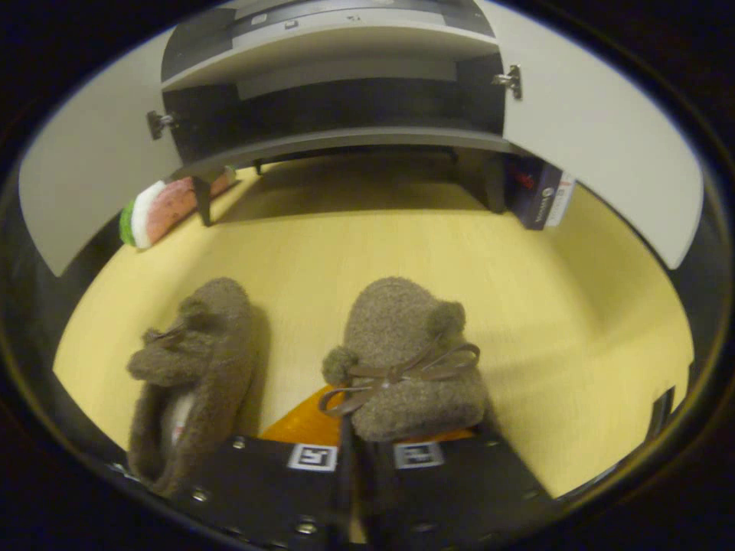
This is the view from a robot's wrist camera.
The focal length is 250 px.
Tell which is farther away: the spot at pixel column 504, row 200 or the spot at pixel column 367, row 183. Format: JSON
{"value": "spot at pixel column 367, row 183"}

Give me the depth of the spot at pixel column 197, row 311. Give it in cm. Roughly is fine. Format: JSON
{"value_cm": 13}

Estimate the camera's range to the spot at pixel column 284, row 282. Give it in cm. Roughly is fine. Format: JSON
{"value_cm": 24}

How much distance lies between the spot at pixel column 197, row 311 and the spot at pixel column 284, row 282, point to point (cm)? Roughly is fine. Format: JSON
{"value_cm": 12}

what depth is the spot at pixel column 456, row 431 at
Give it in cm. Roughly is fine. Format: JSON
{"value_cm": 7}

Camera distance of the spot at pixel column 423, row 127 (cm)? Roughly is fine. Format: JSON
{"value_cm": 26}

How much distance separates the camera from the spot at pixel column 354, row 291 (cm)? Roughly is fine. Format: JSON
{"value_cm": 23}

